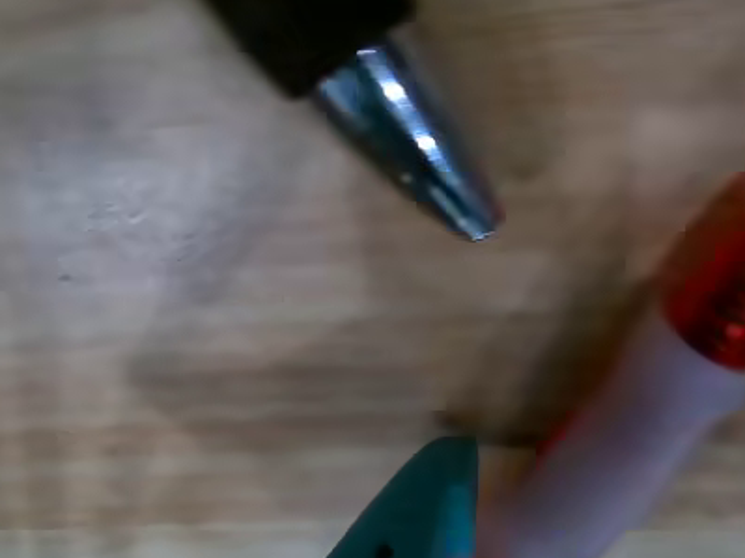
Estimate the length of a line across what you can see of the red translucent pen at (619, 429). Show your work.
Real size ≈ 1.9 cm
Edge pixels: (583, 403), (677, 471)
Apparent size = √((677 - 583)² + (471 - 403)²) = 116 px
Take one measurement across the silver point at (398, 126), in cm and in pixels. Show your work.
Real size ≈ 3.4 cm
Edge pixels: (347, 64), (489, 235)
Apparent size = √((489 - 347)² + (235 - 64)²) = 222 px
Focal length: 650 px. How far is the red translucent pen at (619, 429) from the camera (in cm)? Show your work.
Distance = focal length · real size / apparent size = 650 · 1.9 / 116 = 10.6 cm
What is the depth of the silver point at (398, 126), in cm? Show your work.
Distance = focal length · real size / apparent size = 650 · 3.4 / 222 = 10.0 cm
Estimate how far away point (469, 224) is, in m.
0.107
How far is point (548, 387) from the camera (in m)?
0.121
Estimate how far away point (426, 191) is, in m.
0.105
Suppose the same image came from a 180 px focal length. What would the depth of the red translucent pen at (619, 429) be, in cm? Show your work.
Distance = focal length · real size / apparent size = 180 · 1.9 / 116 = 2.9 cm
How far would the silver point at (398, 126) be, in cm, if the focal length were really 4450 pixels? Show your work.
Distance = focal length · real size / apparent size = 4450 · 3.4 / 222 = 68.2 cm
